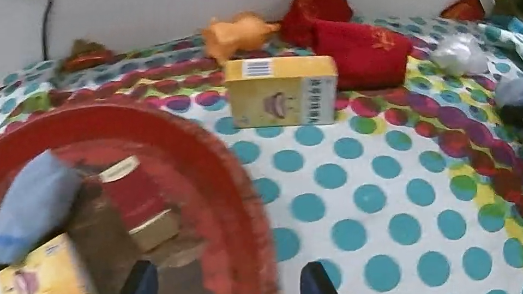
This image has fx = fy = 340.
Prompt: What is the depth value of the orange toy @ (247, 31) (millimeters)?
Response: I'd say 338 millimeters.

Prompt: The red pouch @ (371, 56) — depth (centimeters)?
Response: Roughly 28.2 centimeters from the viewpoint.

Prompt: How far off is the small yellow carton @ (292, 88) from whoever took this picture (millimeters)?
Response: That's 250 millimeters.

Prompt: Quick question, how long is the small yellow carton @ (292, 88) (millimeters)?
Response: Estimated 85 millimeters.

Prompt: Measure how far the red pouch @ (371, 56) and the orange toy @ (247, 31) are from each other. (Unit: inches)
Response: About 5.3 inches apart.

